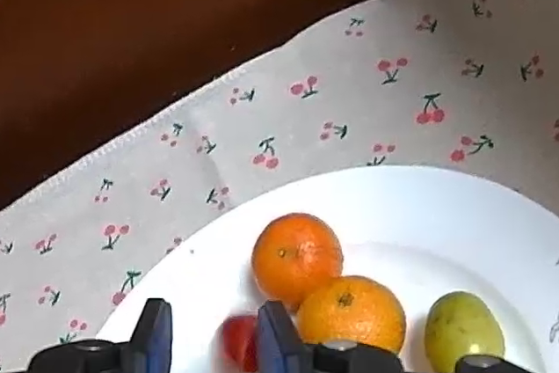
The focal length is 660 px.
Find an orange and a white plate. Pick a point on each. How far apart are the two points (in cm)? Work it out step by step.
Orange: at (296, 254), depth ≈ 21.4 cm
White plate: at (428, 230), depth ≈ 21.6 cm
Gap across the image ≈ 4.7 cm
Depth gap = 21.6 − 21.4 = 0.2 cm
Distance = √(gap across the image² + depth gap²) = √(4.7² + 0.2²) = 4.7 cm
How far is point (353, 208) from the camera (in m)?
0.237
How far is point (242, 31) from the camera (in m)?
0.353
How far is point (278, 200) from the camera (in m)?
0.256
